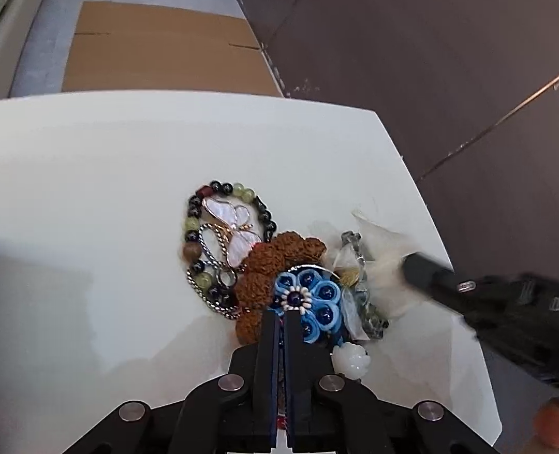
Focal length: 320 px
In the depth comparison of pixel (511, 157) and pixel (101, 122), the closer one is pixel (101, 122).
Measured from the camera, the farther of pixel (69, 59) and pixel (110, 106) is pixel (69, 59).
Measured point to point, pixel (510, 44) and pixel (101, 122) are 67.7 centimeters apart.
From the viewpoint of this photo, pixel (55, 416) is 9.3 centimeters away.
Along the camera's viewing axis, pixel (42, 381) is 9.7 centimeters out.
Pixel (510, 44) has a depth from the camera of 41.9 centimeters.
